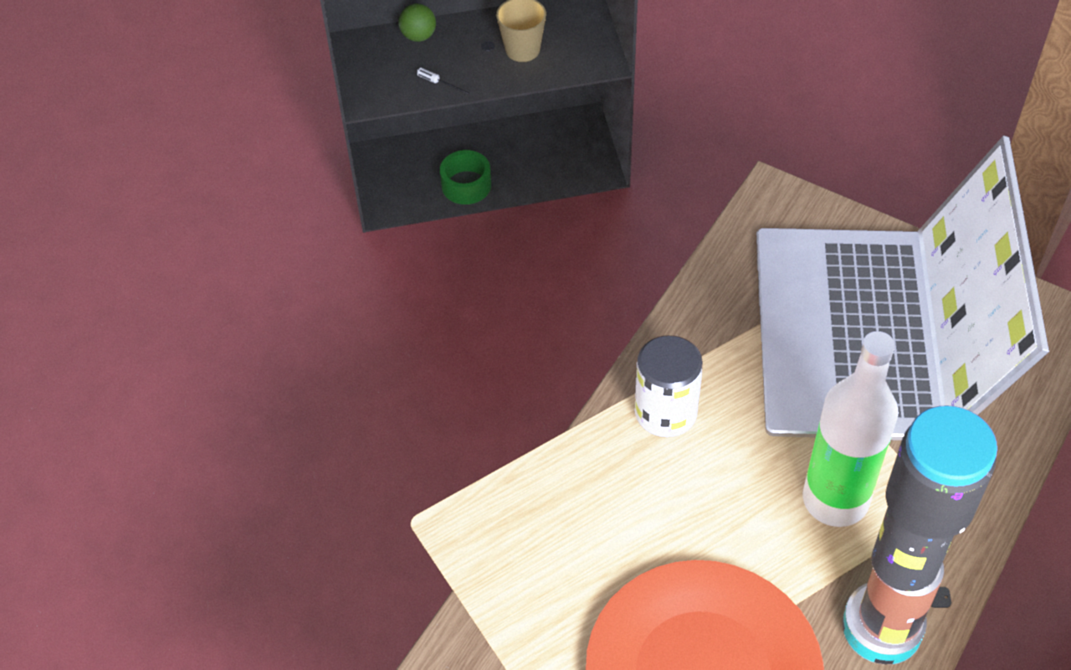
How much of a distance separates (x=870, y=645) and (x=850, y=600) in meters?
0.053

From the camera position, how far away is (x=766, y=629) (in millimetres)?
1593

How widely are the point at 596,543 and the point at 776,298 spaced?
406 millimetres

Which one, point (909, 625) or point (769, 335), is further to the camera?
point (769, 335)

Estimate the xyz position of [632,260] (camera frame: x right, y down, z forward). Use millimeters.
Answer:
(181, -137, 2746)

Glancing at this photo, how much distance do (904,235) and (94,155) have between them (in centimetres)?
171.5

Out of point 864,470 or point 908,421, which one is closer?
point 864,470

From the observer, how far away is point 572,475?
1722 millimetres

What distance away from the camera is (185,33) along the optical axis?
123.55 inches

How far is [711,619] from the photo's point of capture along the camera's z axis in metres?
1.607

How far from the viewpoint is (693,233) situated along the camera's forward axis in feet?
9.127

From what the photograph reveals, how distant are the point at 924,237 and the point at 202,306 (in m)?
1.379

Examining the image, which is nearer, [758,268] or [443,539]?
[443,539]

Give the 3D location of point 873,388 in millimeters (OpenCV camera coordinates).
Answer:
(339, 53, 1488)

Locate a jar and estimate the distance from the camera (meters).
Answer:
(941,471), 1.269 meters

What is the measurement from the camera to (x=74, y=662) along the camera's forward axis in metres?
2.303

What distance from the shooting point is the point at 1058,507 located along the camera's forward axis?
7.942ft

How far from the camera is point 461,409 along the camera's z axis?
256.1cm

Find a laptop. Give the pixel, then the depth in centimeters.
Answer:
[909,293], 184.9 centimeters
